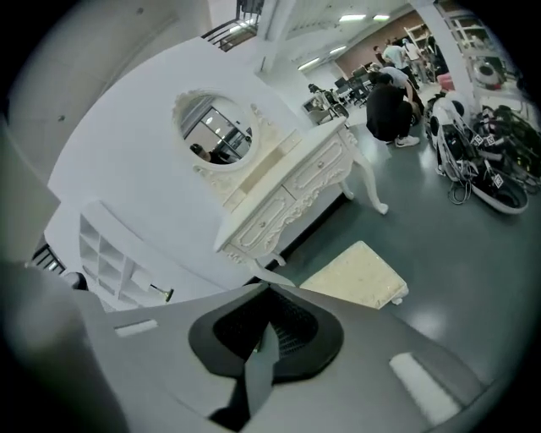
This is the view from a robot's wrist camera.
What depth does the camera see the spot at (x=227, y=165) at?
Depth: 81.4 cm.
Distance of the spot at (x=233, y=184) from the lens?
That's 87.5 cm.
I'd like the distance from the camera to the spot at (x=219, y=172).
Maybe 82.1 cm.
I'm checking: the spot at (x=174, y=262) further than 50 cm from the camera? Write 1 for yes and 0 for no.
1
